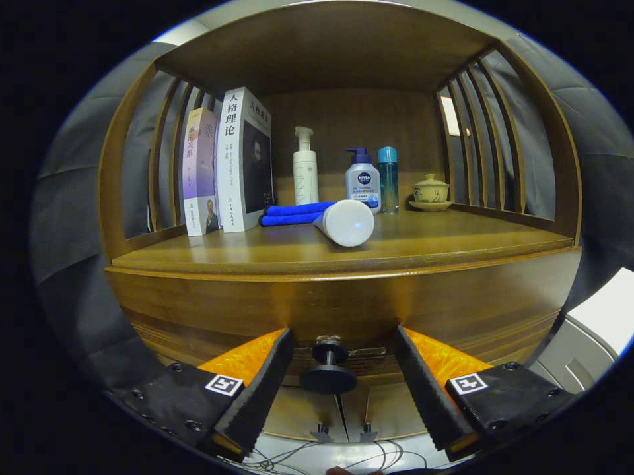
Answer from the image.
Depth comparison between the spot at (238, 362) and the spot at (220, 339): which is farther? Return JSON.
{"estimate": "spot at (220, 339)"}
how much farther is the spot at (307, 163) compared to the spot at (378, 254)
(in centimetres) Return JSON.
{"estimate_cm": 21.8}
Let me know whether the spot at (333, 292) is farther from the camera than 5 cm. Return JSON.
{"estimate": true}
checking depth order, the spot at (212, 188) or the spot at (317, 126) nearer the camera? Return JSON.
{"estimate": "spot at (212, 188)"}
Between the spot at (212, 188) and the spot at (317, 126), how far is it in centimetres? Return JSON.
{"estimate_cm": 28.5}
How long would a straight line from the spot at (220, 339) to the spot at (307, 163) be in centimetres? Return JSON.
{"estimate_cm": 32.4}
